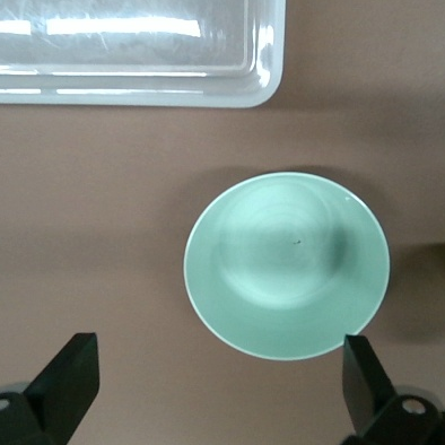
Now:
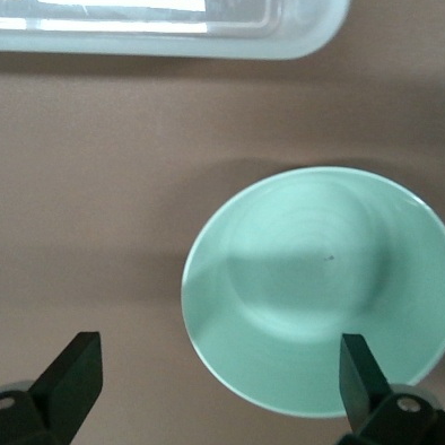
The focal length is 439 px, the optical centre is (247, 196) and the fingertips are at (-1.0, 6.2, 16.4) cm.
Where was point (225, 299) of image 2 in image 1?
[218, 276]
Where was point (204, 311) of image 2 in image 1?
[202, 285]
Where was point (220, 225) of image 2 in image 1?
[212, 218]
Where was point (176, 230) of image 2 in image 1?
[179, 222]
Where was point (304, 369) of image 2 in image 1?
[279, 327]
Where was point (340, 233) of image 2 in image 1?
[305, 223]
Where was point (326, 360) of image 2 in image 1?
[297, 321]
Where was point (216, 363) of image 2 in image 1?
[211, 322]
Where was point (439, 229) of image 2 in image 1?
[375, 224]
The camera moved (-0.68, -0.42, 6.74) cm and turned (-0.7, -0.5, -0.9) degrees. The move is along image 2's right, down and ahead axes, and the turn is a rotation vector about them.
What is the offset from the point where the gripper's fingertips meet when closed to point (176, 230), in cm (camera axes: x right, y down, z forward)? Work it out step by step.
Same point in image 1: (179, 222)
Lens distortion: small, but the point shifts too little to triangulate reliably
Estimated depth ≈ 22.5 cm
Right of the camera = (x - centre x) * depth / focal length = (176 - 247) * 22.5 / 439 = -3.6 cm
Down from the camera = (y - centre y) * depth / focal length = (230 - 196) * 22.5 / 439 = 1.7 cm
From the fingertips = (right, down, depth) - fingertips = (-3.6, 1.7, 22.5) - (-1.0, 6.2, 16.4) = (-2.6, -4.5, 6.1) cm
Between the fingers? no
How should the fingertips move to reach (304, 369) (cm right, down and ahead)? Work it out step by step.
Same point in image 1: (279, 327)
Lens distortion: small
Corrected for the turn = (279, 327) rotated by (0.7, 0.5, 0.9) degrees = (281, 322)
Disparity in y = 322 - 369 = -47 px
Pixels from centre = 322 - 196 = 126 px
Depth = (focal length * move down - pixels from centre * move ahead) / disparity = (439 * (-0.42) - 126 * 6.74) / (-47) = (-184.38 - 849.24) / (-47) = -1033.62 / (-47) = 22.0 cm
Right of the camera = (x - centre x) * depth / focal length = (304 - 247) * 22.0 / 439 = 2.9 cm
Down from the camera = (y - centre y) * depth / focal length = (369 - 196) * 22.0 / 439 = 8.7 cm
From the fingertips = (right, down, depth) - fingertips = (2.9, 8.7, 22.0) - (-1.0, 6.2, 16.4) = (3.9, 2.5, 5.6) cm
Between the fingers? no
